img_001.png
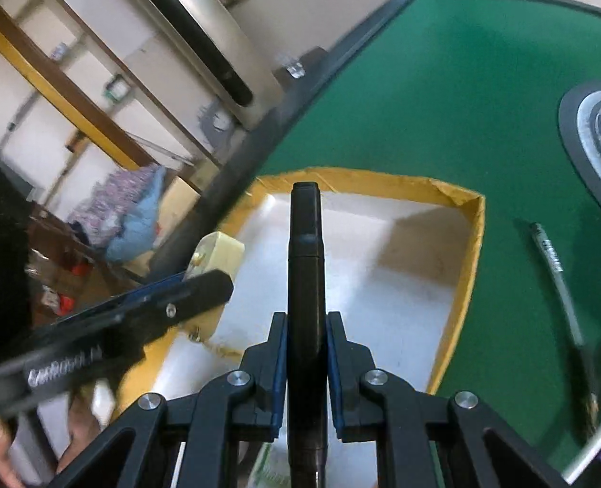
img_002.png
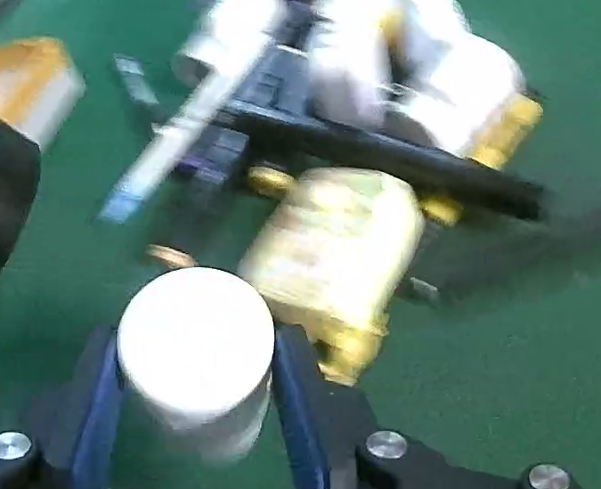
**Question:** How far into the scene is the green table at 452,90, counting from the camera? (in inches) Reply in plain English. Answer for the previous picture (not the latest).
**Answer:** Somewhere near 9.3 inches.

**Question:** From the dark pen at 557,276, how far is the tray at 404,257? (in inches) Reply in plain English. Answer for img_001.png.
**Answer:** Looks like 4.0 inches.

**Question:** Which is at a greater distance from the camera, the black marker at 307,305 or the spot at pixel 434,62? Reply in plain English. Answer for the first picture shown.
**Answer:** It's the spot at pixel 434,62.

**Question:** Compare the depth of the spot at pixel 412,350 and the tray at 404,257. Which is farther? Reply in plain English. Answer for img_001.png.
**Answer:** Probably the tray at 404,257.

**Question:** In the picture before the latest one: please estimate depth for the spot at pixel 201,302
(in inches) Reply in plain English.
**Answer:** The camera is 5.3 inches from the spot at pixel 201,302.

